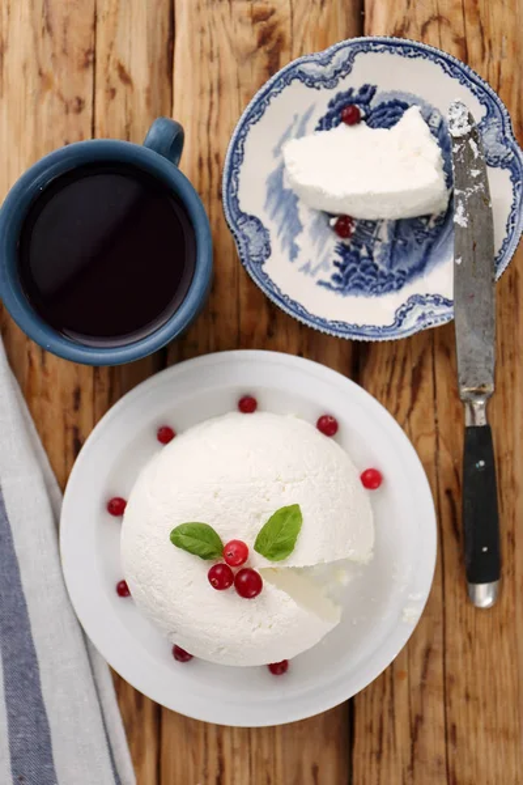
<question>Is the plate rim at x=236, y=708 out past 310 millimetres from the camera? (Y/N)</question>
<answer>Y</answer>
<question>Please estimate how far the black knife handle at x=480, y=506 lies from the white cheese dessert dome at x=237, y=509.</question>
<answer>roughly 121 millimetres</answer>
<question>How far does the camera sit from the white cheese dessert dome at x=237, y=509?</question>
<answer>roughly 559 millimetres</answer>
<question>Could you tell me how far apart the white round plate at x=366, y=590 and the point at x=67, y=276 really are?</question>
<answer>roughly 209 millimetres</answer>
